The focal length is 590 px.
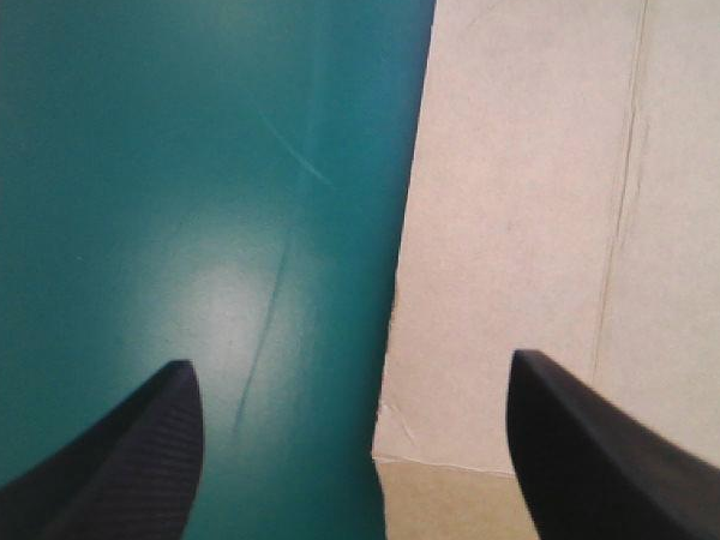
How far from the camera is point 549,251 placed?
0.289m

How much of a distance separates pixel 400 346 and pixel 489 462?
2.72 inches

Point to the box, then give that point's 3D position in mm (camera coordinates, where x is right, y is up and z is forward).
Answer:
(521, 225), at (79, 22, 291)

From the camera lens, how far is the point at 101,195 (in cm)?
32.8

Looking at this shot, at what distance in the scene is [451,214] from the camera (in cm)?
29.5

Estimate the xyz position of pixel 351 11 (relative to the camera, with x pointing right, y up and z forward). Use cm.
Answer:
(-0.5, 13.6, 30.6)

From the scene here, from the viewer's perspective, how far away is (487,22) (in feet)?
0.964

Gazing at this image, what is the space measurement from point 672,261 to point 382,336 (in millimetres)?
140

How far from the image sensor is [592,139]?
11.25 inches

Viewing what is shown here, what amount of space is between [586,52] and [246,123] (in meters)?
0.174

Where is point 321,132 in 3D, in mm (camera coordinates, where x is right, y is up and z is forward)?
(-20, 72, 308)

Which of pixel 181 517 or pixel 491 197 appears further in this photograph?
pixel 491 197

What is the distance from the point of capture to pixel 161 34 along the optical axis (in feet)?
1.065

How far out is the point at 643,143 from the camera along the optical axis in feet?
0.925

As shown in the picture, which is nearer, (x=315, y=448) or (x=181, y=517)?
(x=181, y=517)

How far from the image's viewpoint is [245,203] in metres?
0.315

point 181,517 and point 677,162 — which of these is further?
point 677,162
